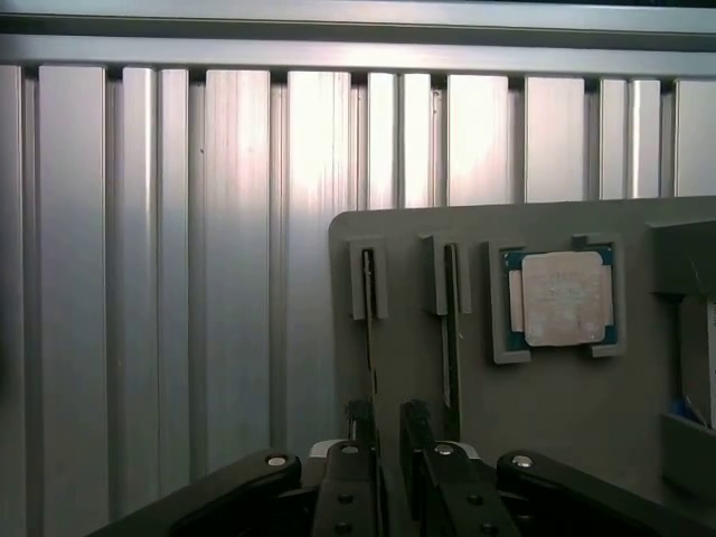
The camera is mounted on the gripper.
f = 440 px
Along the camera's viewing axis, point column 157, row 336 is 0.22 m out.
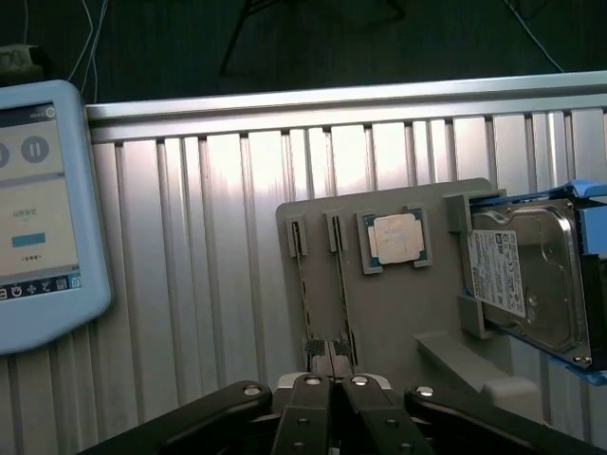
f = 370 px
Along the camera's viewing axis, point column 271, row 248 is 0.36 m out.
